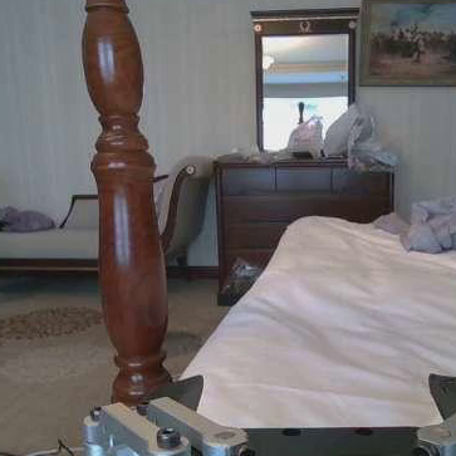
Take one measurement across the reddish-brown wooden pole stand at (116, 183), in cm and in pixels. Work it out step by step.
Actual span ≈ 7.5 cm
Edges: (97, 185), (151, 181)
Apparent span = √((151 − 97)² + (185 − 181)²) = 54 px
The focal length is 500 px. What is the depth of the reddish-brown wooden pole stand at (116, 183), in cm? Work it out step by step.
Depth = focal length × actual span ÷ apparent span = 500 × 7.5 ÷ 54 = 69.4 cm
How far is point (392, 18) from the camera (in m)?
3.434
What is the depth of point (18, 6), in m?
3.577
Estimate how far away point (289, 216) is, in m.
3.261
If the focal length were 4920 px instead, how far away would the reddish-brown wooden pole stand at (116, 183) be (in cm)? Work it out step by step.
Depth = focal length × actual span ÷ apparent span = 4920 × 7.5 ÷ 54 = 683.3 cm
